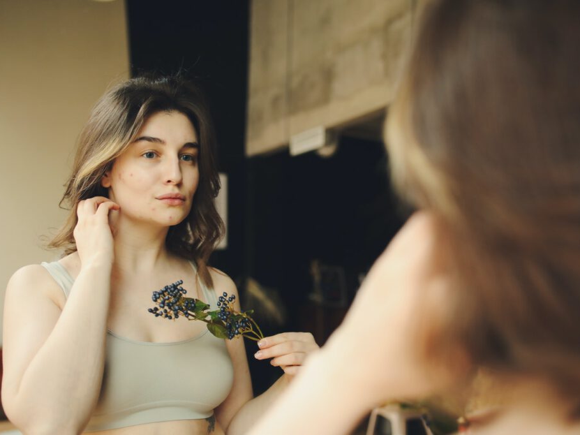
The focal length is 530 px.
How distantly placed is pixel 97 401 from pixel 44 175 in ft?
2.75

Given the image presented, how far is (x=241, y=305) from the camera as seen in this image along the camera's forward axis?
270 cm

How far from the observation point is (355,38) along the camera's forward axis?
101 inches

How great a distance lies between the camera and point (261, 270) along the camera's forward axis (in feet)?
9.39

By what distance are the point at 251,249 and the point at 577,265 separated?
2.45 m

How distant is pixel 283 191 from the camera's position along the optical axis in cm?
290

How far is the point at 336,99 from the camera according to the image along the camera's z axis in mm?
2622

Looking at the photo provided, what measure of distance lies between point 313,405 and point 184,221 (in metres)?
1.03

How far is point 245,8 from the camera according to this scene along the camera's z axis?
268cm

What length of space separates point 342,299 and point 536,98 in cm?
245

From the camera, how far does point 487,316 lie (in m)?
0.40

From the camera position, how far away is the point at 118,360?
1129 millimetres

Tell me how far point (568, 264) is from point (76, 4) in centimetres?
184

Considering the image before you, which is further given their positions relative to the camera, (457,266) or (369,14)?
(369,14)

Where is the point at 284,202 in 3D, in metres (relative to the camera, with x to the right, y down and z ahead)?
(-0.03, -0.08, 2.94)

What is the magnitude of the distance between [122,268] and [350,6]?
6.14 feet

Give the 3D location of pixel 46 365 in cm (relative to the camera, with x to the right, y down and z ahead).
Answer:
(-44, 27, 96)

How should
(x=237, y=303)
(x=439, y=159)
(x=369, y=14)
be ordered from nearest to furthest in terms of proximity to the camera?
(x=439, y=159)
(x=237, y=303)
(x=369, y=14)

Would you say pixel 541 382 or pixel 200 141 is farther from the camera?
pixel 200 141

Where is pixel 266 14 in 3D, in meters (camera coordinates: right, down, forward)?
(-0.13, -1.08, 2.80)

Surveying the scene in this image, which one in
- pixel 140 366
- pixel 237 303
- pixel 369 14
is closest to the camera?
pixel 140 366

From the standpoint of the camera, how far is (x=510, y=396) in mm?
468

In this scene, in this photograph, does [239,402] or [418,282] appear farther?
[239,402]
